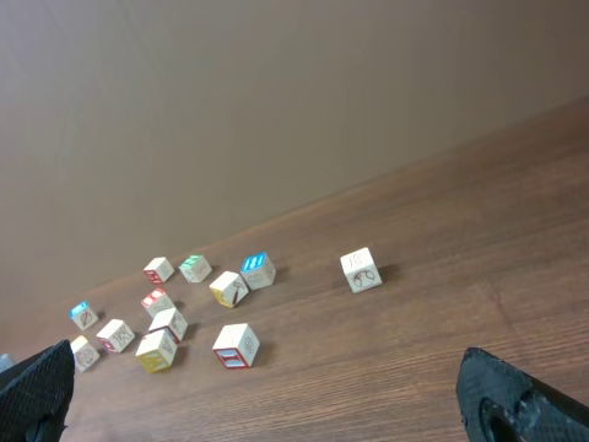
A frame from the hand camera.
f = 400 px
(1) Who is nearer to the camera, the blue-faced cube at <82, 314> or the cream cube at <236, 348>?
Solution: Pretty sure it's the cream cube.
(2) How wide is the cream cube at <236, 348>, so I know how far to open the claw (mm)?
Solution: Approximately 38mm.
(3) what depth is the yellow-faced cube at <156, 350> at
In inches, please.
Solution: 16.7in or so.
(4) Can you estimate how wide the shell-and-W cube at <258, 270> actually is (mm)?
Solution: About 35mm, judging by the image.
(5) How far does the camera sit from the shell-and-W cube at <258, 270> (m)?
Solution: Approximately 0.474m.
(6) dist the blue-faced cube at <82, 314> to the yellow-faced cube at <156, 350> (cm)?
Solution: Close to 25.6cm.
